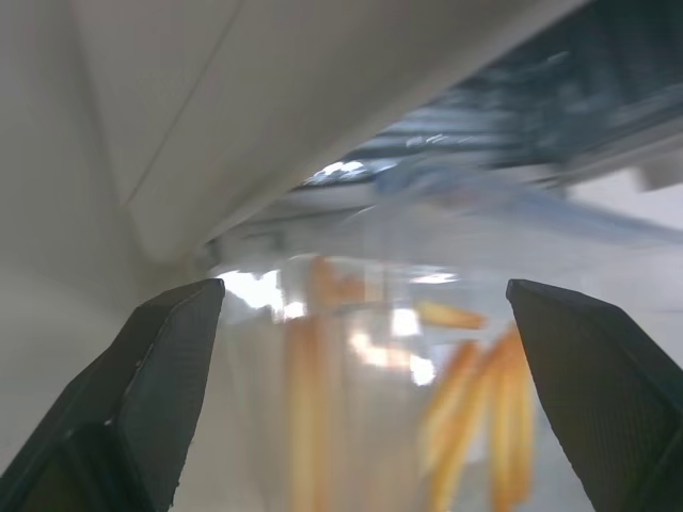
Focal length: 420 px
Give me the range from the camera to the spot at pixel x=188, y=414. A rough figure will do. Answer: 8 centimetres
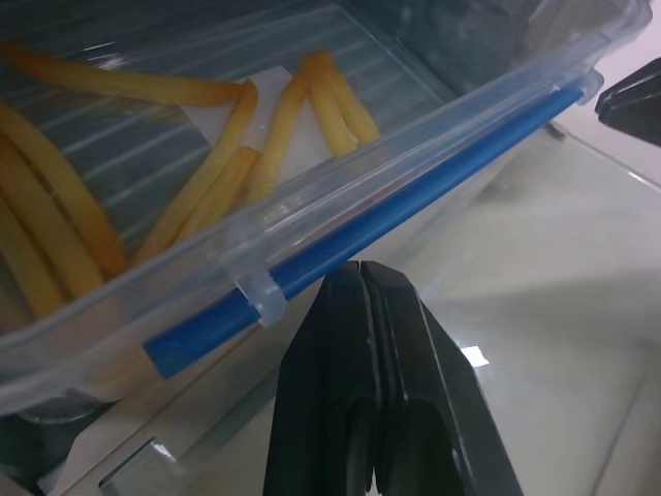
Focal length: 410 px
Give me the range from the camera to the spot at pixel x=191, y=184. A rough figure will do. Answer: 14 centimetres
